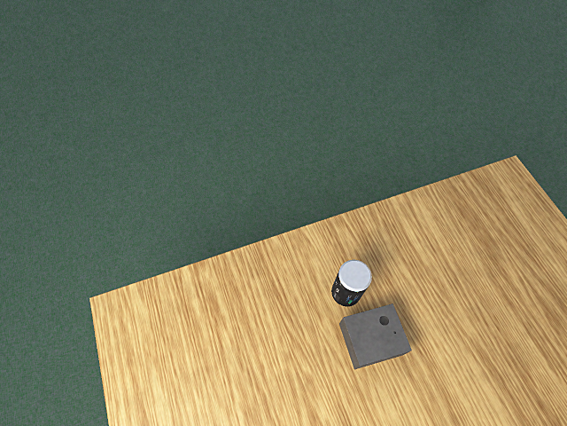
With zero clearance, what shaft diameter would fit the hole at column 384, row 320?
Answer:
About 1.9 centimeters
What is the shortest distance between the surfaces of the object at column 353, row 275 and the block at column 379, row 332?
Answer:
About 2.8 centimeters
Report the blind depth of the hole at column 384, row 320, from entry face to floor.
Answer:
About 1.1 centimeters
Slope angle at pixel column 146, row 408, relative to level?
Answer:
About 0°
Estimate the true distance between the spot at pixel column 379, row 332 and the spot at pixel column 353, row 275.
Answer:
About 12.7 centimeters
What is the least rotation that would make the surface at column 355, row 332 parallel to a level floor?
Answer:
About 0°
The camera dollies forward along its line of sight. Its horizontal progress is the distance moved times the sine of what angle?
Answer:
About 28°
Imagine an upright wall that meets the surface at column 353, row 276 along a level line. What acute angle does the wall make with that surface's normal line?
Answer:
About 0°
